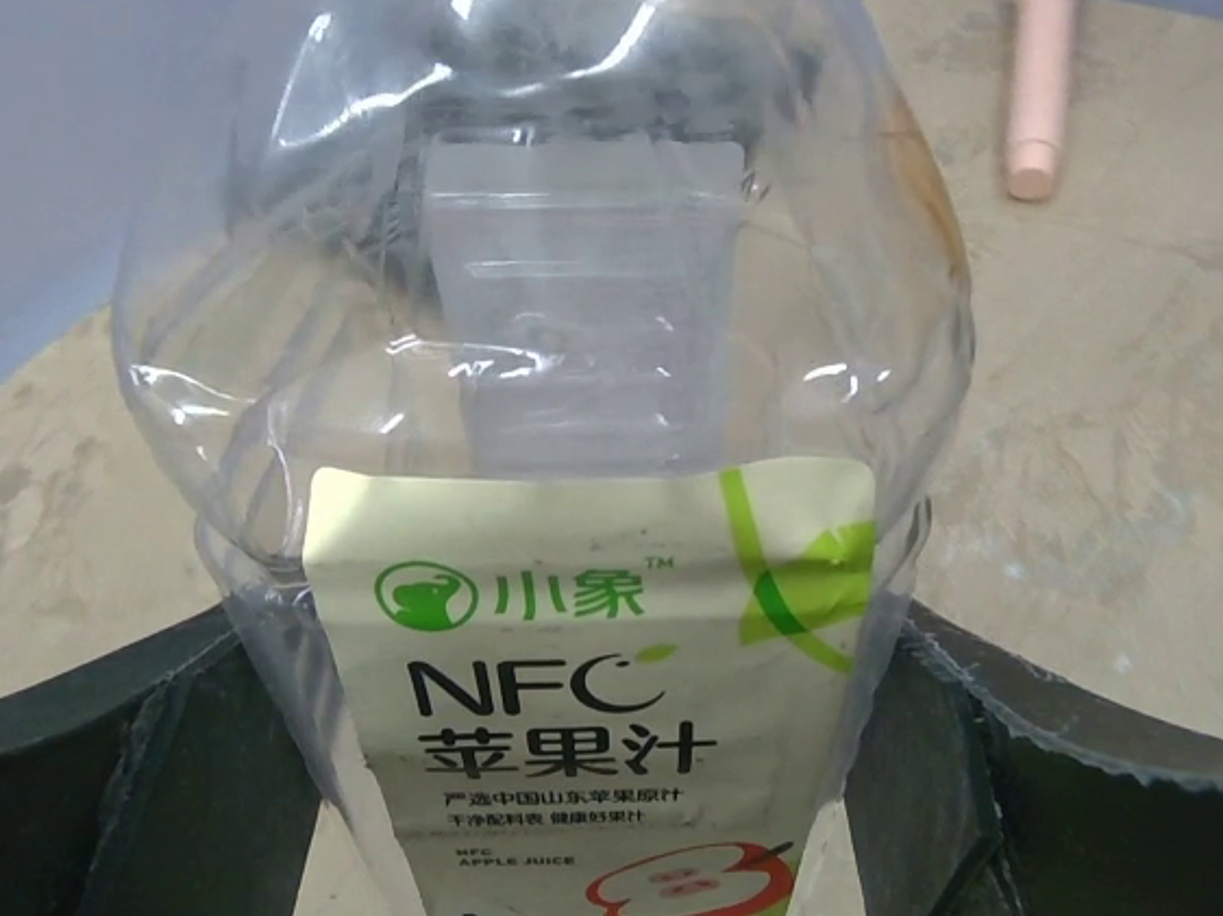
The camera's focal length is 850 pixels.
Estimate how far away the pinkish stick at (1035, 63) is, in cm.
50.2
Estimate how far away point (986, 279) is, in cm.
46.7
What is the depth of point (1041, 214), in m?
0.488
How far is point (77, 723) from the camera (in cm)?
7.4
